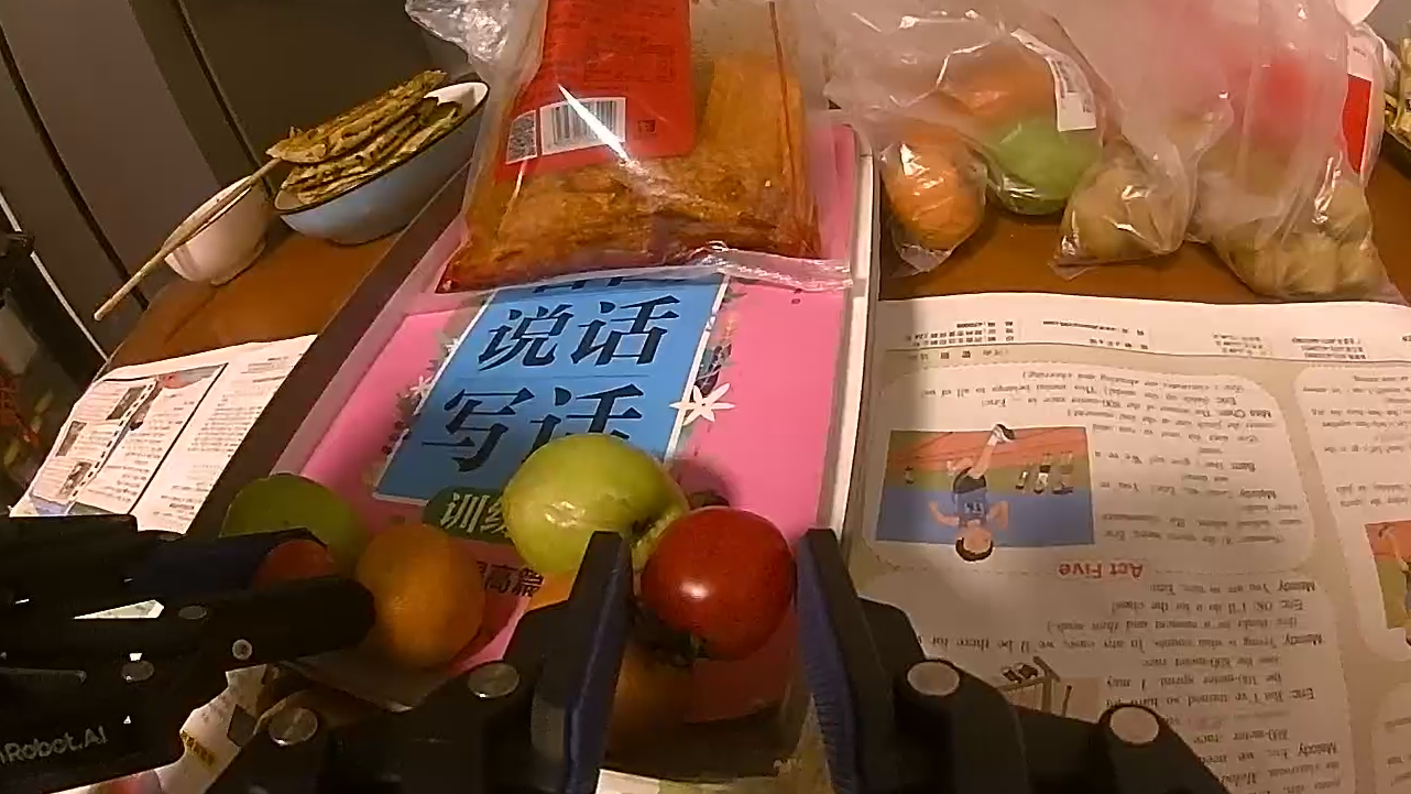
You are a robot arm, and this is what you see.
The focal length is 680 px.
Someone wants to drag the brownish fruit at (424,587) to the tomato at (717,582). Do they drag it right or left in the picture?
right
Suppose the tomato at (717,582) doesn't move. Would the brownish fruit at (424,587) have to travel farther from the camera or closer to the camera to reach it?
closer
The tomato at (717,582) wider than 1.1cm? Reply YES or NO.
YES
